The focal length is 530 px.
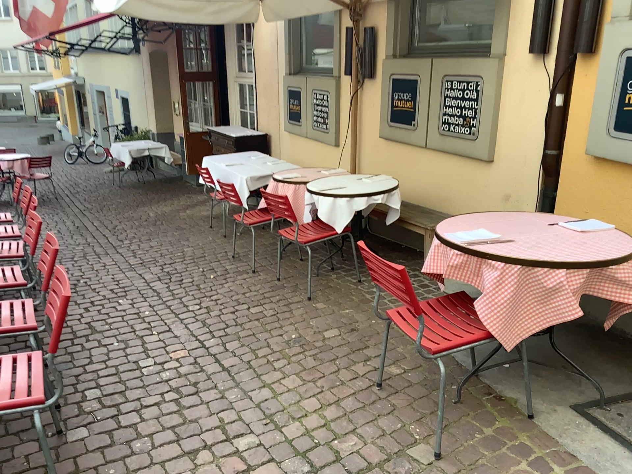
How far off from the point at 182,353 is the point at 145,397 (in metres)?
0.48

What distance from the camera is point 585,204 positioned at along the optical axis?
3.09 m

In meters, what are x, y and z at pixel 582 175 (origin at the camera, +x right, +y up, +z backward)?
(1.60, 0.36, -3.09)

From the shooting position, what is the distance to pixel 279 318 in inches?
135

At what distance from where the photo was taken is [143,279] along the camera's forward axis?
4.37 metres

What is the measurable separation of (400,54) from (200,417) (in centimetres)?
350

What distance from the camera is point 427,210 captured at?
4.59 metres

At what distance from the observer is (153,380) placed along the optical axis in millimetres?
2711

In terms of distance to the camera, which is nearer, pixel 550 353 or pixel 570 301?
pixel 570 301

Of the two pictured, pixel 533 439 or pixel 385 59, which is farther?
pixel 385 59

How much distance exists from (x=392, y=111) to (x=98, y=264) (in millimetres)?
3007

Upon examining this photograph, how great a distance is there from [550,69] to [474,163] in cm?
93

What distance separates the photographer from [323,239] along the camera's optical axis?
3.87m

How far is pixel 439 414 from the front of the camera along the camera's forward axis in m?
2.27

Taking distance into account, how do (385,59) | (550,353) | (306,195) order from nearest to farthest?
(550,353) → (306,195) → (385,59)

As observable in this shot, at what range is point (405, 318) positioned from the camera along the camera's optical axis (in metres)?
2.21

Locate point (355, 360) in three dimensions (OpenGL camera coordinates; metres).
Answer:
(0.24, -0.66, -2.81)

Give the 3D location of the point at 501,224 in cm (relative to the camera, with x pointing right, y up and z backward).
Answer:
(88, 6, -244)

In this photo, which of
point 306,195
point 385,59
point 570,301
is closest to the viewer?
point 570,301

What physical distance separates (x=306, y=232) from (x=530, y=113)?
172 centimetres

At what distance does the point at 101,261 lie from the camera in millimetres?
4844

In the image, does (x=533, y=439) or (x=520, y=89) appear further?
(x=520, y=89)

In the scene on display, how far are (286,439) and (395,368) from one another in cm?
74
